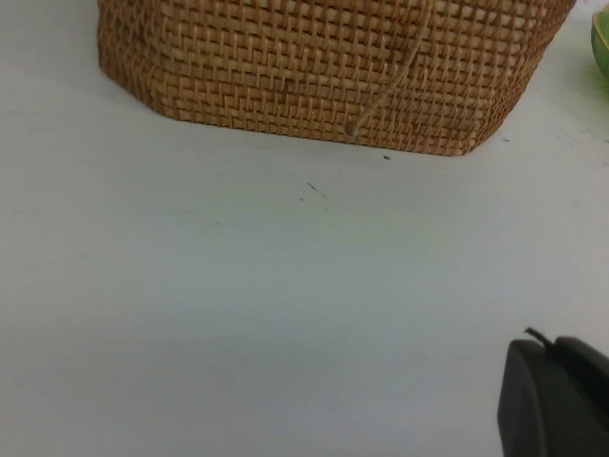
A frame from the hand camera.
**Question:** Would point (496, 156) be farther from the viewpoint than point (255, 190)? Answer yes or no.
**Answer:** Yes.

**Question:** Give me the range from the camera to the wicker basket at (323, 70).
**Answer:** Around 0.302 m.

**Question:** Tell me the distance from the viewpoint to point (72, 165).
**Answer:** Around 0.277 m.

